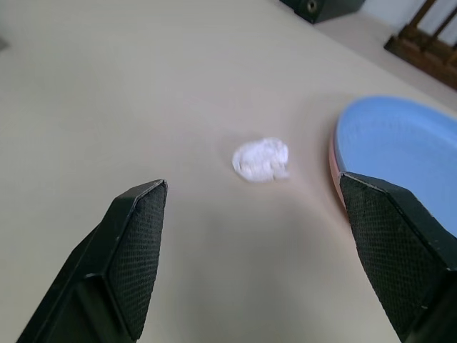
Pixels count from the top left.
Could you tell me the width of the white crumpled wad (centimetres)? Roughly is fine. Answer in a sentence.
The physical width of the white crumpled wad comes out to 4 cm.
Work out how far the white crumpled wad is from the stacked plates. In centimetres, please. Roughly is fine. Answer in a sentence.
The real-world distance between the white crumpled wad and the stacked plates is approximately 15 cm.
